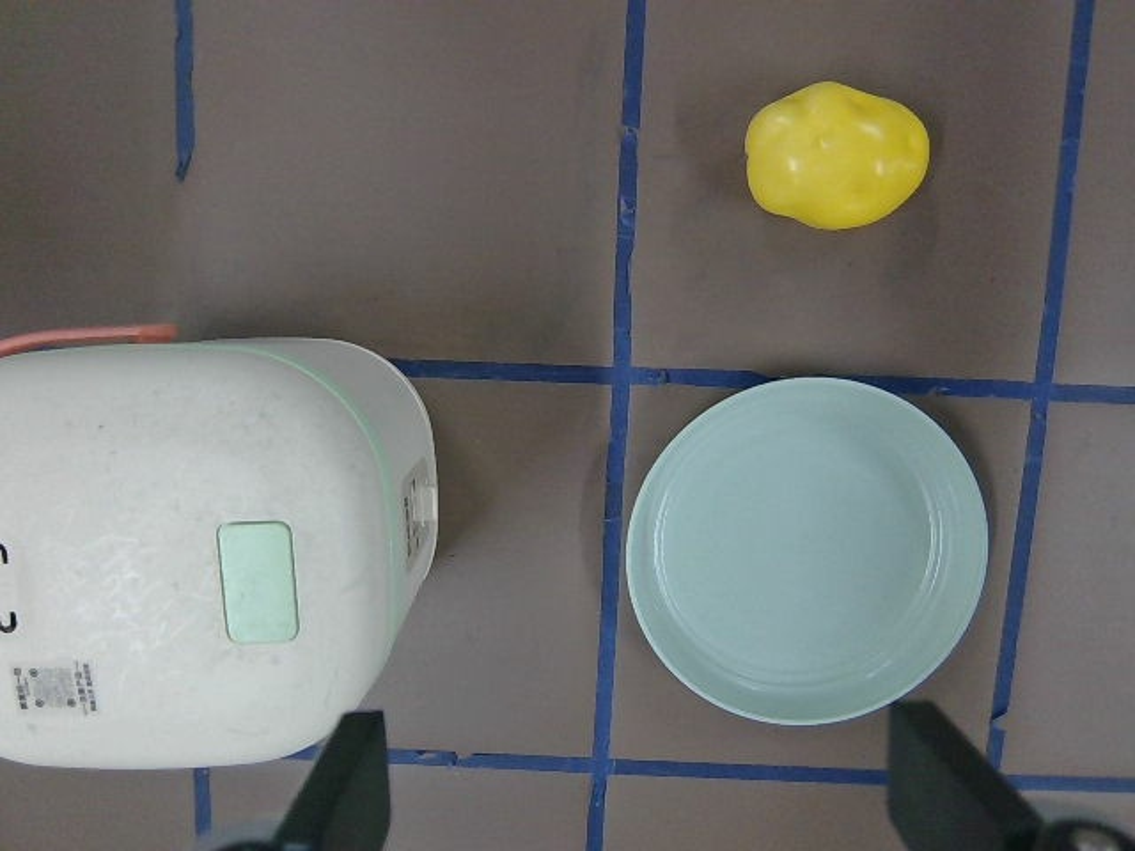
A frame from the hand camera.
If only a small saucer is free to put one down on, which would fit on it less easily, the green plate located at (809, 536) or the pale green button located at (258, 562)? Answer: the green plate
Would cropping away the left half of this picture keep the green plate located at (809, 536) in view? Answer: yes
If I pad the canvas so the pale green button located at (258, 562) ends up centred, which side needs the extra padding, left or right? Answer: left
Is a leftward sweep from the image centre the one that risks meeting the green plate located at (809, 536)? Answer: no
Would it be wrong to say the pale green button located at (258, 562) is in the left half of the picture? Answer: no
